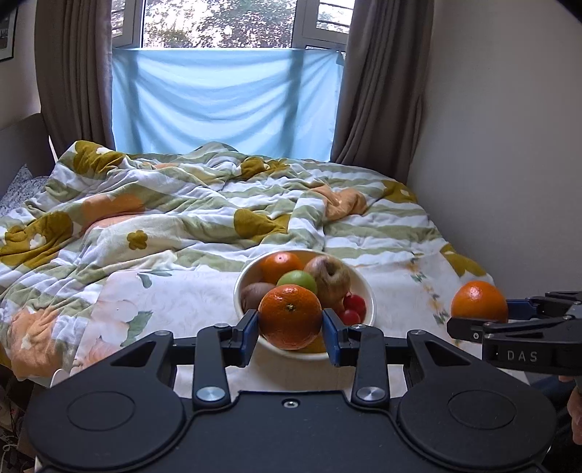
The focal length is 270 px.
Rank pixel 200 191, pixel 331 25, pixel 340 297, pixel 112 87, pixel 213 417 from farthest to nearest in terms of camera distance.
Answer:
pixel 331 25 > pixel 112 87 > pixel 200 191 > pixel 340 297 > pixel 213 417

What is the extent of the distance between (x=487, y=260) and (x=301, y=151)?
116.1 centimetres

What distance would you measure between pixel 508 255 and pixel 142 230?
1196mm

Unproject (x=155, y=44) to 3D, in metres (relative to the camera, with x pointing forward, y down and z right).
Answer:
(0.998, -1.138, -0.731)

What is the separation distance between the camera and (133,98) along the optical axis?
1149mm

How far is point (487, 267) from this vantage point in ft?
2.75

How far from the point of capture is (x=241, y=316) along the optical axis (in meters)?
0.33

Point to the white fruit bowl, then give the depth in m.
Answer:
(367, 291), 0.387 m

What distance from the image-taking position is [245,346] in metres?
0.10

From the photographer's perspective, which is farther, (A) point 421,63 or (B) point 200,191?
(A) point 421,63

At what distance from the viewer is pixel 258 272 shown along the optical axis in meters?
0.40

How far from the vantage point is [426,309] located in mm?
410

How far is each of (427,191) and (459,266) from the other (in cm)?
70.9

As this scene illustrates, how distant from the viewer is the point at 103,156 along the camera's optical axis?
81.8 cm

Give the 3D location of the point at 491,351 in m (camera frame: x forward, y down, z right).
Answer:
(0.133, 0.063, 0.131)

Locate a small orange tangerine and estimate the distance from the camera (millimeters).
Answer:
(290, 316), 127 millimeters

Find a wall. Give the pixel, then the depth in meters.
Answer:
[509,163], 0.684 meters

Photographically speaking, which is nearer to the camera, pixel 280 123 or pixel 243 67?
pixel 243 67

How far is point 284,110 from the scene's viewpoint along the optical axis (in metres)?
1.36

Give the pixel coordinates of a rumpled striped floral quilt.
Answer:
(163,211)

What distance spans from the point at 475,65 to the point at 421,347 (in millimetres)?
1253
